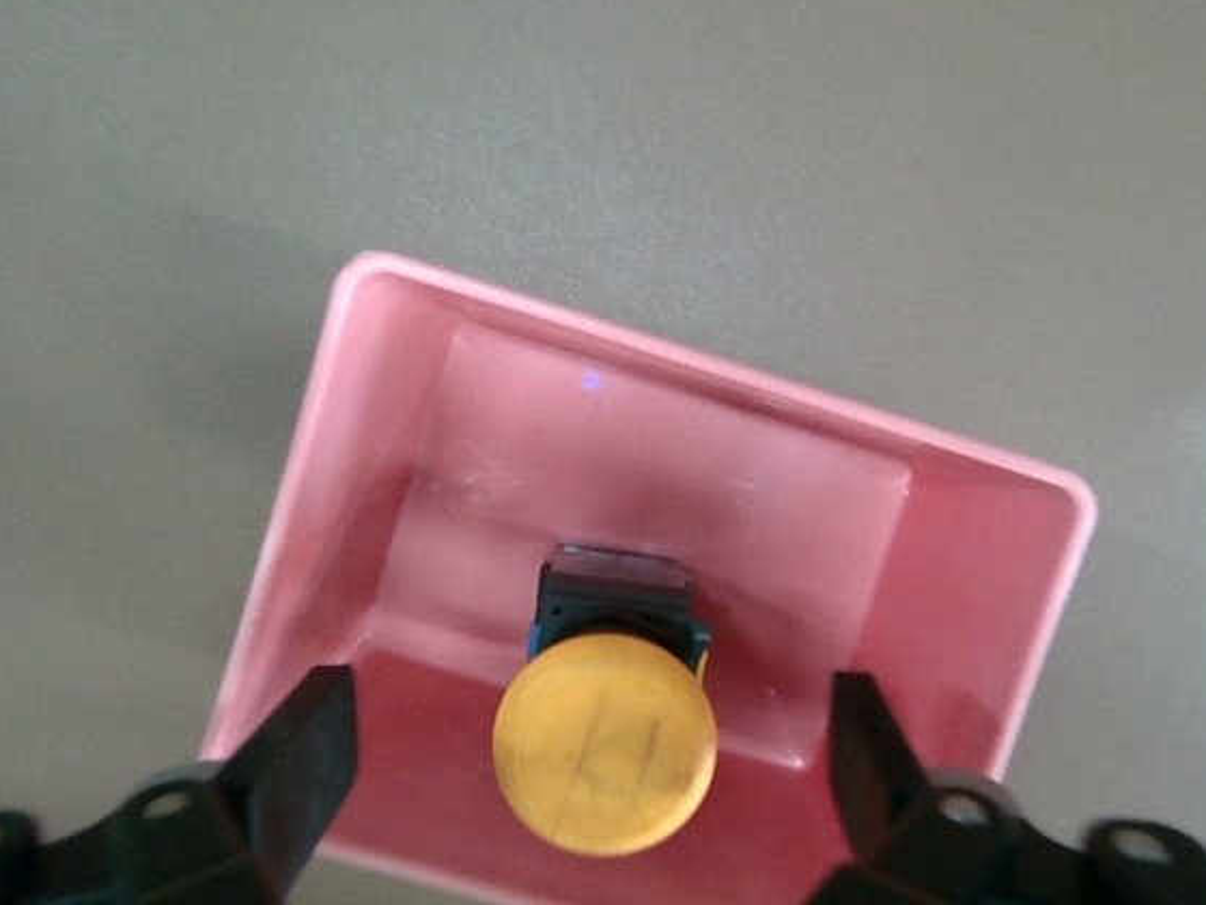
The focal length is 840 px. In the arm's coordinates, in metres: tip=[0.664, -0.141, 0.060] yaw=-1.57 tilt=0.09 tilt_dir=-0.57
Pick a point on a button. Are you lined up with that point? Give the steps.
Button: pixel (601, 744)
Where the gripper would land: (600, 694)
Offset right in the image: about 0.000 m
Offset up in the image: about -0.001 m
Image right, in the arm's axes = (cos(yaw), sin(yaw)) = (cos(-1.57), sin(-1.57)) = (0.001, -1.000)
Image up, in the arm's axes = (-sin(yaw), cos(yaw)) = (1.000, 0.001)
Move = offset right * image right + offset up * image up = 0.000 * (0.001, -1.000) + (-0.001) * (1.000, 0.001) = (-0.001, 0.000) m
New position = tip + move = (0.664, -0.141) + (-0.001, 0.000) = (0.663, -0.141) m
Distance to move = sqrt((-0.001)^2 + 0.000^2) = 0.001 m
Lined up (within 0.02 m)? 0.001 < 0.02, so yes
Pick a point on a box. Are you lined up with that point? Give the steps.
Box: pixel (670, 453)
Where the gripper would land: (600, 694)
Offset right in the image: about 0.019 m
Offset up in the image: about 0.040 m
Image right, in the arm's axes = (cos(yaw), sin(yaw)) = (cos(-1.57), sin(-1.57)) = (0.001, -1.000)
Image up, in the arm's axes = (-sin(yaw), cos(yaw)) = (1.000, 0.001)
Move = offset right * image right + offset up * image up = 0.019 * (0.001, -1.000) + 0.040 * (1.000, 0.001) = (0.040, -0.019) m
New position = tip + move = (0.664, -0.141) + (0.040, -0.019) = (0.704, -0.160) m
Distance to move = sqrt(0.040^2 + (-0.019)^2) = 0.044 m
Lined up (within 0.02 m)? 0.044 >= 0.02, so no
